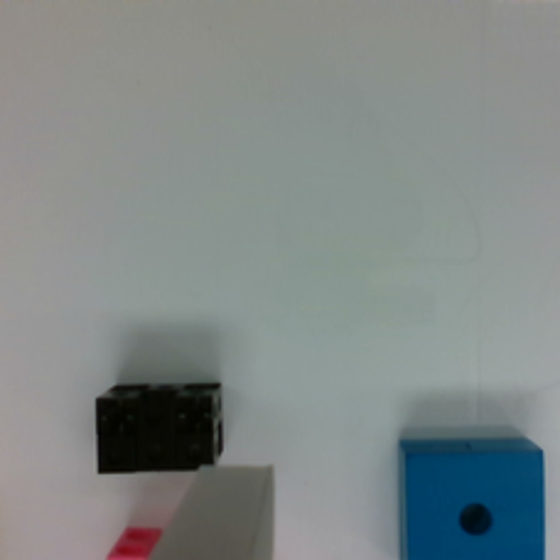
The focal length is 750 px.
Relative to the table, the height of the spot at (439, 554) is 1.1 inches.
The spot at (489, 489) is 1.1 inches above the table.
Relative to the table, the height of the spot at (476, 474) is 1.1 inches.
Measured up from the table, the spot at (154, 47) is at 0.0 inches.
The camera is 16.0 inches above the table.
